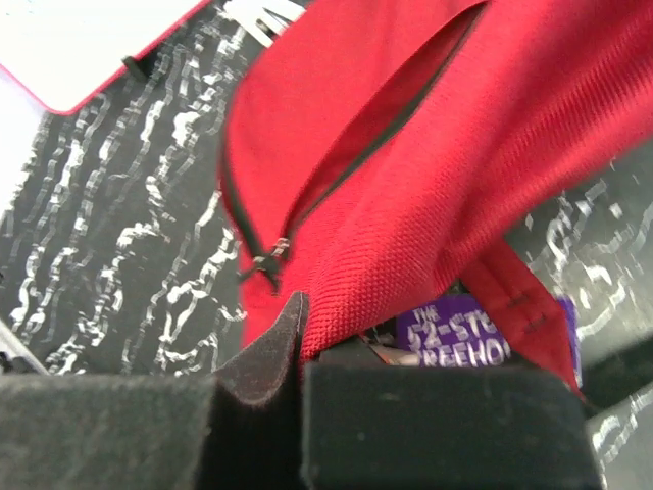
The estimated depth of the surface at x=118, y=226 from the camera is 543 mm.
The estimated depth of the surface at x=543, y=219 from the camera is 336 mm.
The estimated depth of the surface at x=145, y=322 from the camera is 505 mm.
